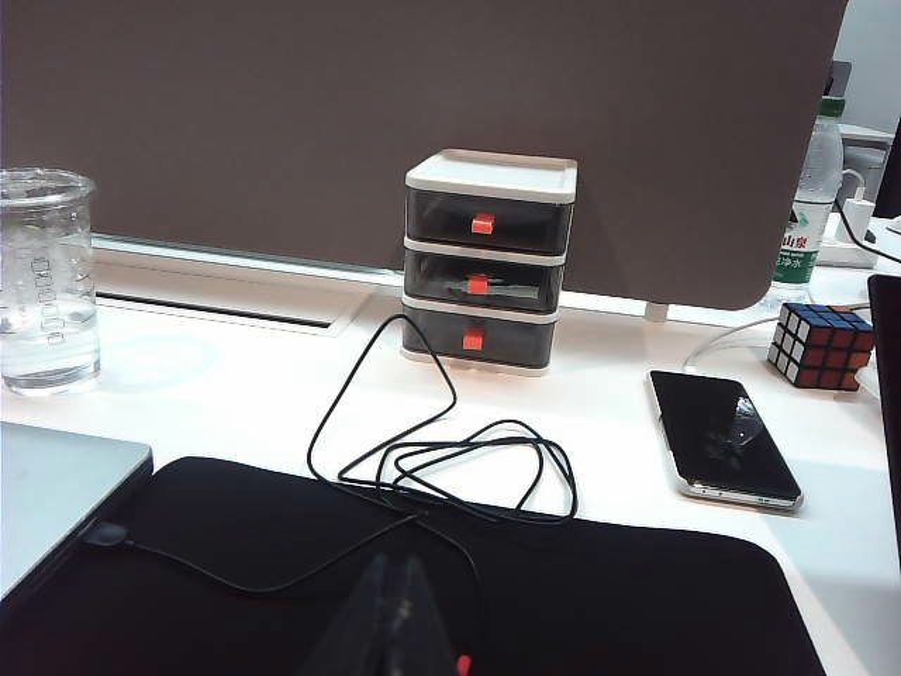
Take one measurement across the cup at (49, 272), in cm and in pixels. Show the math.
Real size: about 15.7 cm
Edges: (49, 169), (49, 392)
Size in the image = 392 - 169 = 223 px
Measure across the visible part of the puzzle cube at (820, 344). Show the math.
Real size: about 7.0 cm
Edges: (817, 387), (824, 306)
Size in the image = sqrt((824 - 817)^2 + (387 - 306)^2) = 81 px
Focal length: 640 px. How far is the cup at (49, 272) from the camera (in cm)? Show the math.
Distance from the camera = focal length * real size / size in the image = 640 * 15.7 / 223 = 45.1 cm
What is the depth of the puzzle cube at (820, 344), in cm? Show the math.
Distance from the camera = focal length * real size / size in the image = 640 * 7.0 / 81 = 55.3 cm
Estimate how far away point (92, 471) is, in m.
0.355
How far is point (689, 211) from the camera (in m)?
0.617
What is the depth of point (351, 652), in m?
0.078
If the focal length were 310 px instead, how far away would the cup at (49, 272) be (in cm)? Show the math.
Distance from the camera = focal length * real size / size in the image = 310 * 15.7 / 223 = 21.8 cm
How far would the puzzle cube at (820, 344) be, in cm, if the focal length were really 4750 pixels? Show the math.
Distance from the camera = focal length * real size / size in the image = 4750 * 7.0 / 81 = 410.5 cm
